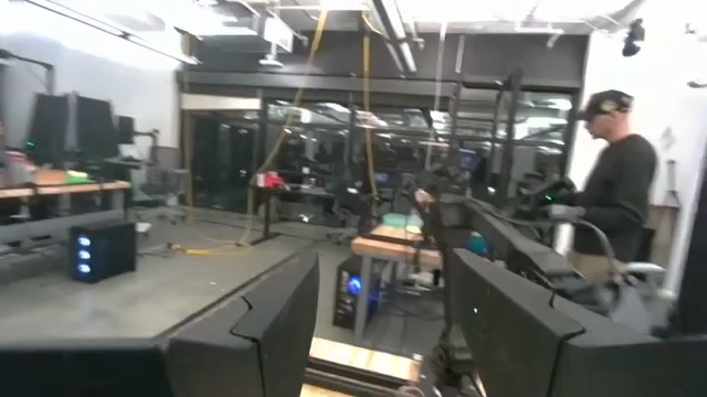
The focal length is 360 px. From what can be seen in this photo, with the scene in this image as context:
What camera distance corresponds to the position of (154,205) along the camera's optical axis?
5197 mm

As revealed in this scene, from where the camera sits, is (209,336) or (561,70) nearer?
(209,336)

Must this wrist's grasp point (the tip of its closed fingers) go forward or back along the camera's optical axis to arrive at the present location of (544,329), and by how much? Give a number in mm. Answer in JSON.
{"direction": "back", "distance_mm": 47}

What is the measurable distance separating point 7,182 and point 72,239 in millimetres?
679

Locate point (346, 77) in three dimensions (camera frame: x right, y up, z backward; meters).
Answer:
(-0.138, 1.767, -5.076)

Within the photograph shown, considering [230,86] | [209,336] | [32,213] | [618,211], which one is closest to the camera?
[209,336]

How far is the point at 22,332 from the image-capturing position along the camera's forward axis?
245.4 centimetres

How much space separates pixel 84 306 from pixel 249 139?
127.84 inches

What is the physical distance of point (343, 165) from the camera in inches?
205.41

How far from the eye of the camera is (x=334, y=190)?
5.24m

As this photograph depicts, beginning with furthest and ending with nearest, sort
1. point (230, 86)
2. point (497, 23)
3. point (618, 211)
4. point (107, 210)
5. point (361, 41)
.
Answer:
point (230, 86)
point (361, 41)
point (497, 23)
point (107, 210)
point (618, 211)

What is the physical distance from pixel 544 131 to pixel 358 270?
3.30 m

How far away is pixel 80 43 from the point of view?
4056 millimetres

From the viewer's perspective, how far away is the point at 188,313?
9.696 ft

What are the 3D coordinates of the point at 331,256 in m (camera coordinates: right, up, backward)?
(-0.326, -0.741, -4.869)

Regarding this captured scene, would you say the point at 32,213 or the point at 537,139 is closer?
the point at 32,213

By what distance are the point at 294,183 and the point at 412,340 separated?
11.040 feet

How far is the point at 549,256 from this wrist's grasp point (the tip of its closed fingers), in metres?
0.51

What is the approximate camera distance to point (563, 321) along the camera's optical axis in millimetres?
63

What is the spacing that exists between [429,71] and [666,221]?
134.36 inches

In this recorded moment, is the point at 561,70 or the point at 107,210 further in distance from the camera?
the point at 561,70

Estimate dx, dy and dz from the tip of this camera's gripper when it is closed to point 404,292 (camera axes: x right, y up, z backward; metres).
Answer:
(0.412, -0.768, -2.983)

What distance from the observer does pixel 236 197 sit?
5.67 m

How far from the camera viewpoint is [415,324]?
107.86 inches

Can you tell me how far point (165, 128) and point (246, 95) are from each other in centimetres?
129.1

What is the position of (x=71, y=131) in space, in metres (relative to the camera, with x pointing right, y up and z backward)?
(-3.007, 0.742, -3.734)

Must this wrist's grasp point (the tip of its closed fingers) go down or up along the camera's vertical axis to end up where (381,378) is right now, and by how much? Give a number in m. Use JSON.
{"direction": "down", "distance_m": 0.383}
